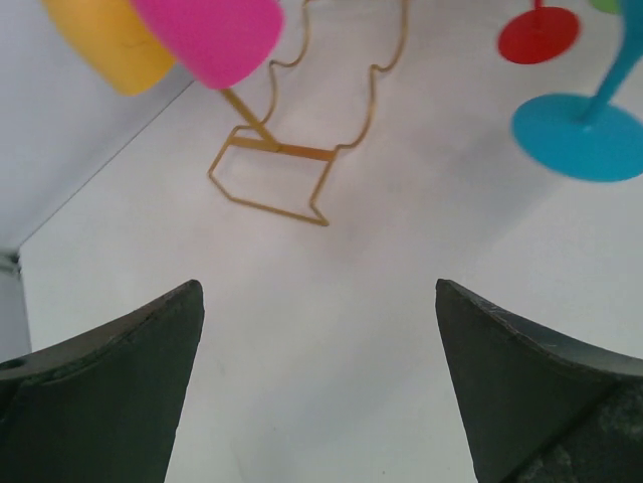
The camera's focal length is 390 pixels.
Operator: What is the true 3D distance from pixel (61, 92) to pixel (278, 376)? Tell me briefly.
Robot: Straight-line distance, pixel (61, 92) to pixel (278, 376): 53.2 centimetres.
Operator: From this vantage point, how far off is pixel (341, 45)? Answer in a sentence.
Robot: In this image, the depth of pixel (341, 45) is roughly 51.6 centimetres.
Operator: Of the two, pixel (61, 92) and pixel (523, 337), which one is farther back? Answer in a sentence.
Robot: Of pixel (61, 92) and pixel (523, 337), the one sitting further away is pixel (61, 92).
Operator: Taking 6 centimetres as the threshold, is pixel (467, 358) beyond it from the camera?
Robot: Yes
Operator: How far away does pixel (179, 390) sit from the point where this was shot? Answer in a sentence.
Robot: The image puts pixel (179, 390) at a depth of 12.4 centimetres.
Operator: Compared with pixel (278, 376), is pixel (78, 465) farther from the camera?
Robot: No
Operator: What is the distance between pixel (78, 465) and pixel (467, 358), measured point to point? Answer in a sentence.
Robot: From pixel (78, 465) to pixel (467, 358) it is 10.1 centimetres.
